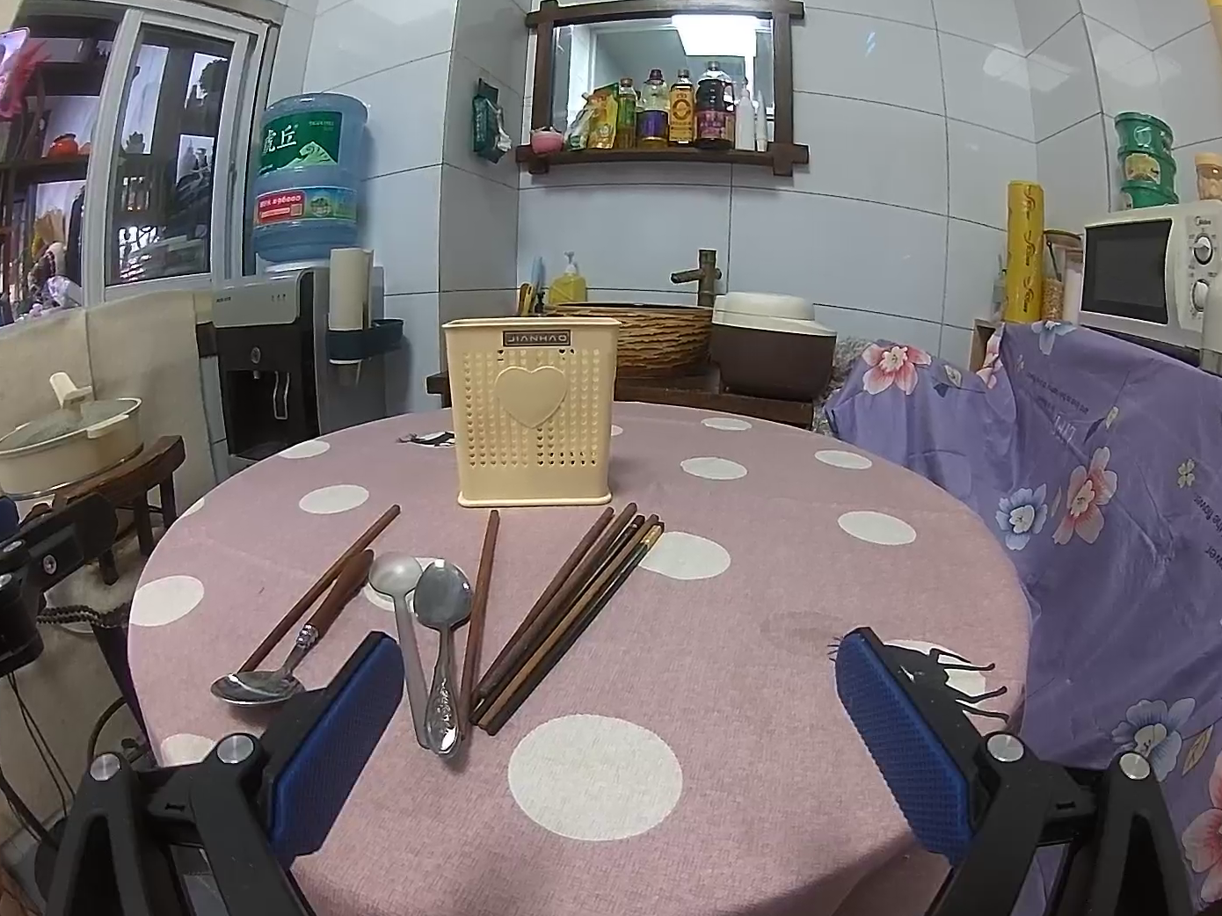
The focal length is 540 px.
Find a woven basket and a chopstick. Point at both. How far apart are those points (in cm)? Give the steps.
Woven basket: pixel (659, 339), depth ≈ 101.7 cm
Chopstick: pixel (302, 605), depth ≈ 28.7 cm
Offset across the image ≈ 44.2 cm
Depth offset = 101.7 - 28.7 = 73.0 cm
Total distance = √(offset across the image² + depth offset²) = √(44.2² + 73.0²) = 85.3 cm
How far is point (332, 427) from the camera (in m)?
1.036
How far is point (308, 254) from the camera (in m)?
0.945
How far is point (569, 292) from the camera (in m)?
1.355
